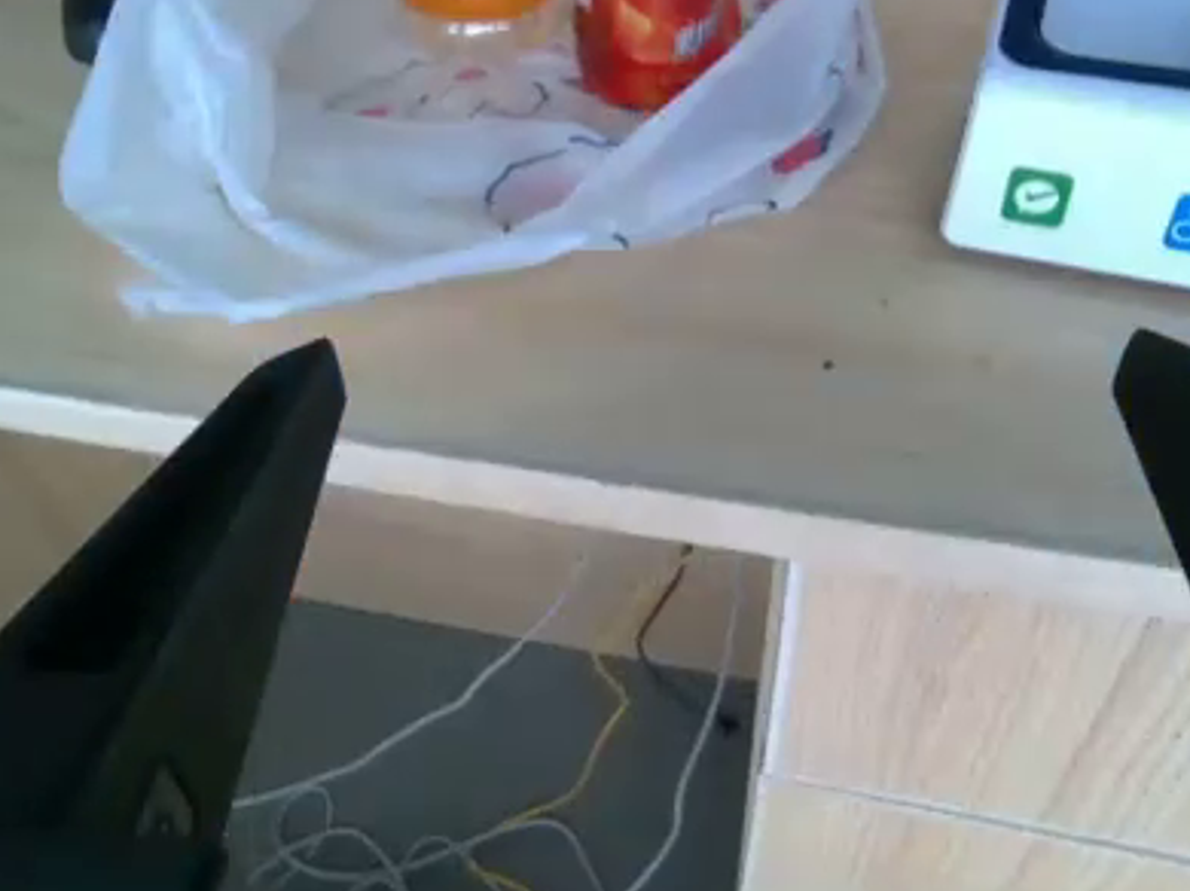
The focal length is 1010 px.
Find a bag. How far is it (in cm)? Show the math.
Pixel: (303, 105)
Edge pixels: (86, 90), (883, 90)
Size in the image = 883 − 86 = 797 px
Real size ≈ 27.4 cm
Distance = focal length × real size / size in the image = 1010 × 27.4 / 797 = 34.7 cm
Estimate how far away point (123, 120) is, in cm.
32.0
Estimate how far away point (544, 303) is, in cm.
31.2
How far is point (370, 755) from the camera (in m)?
1.22
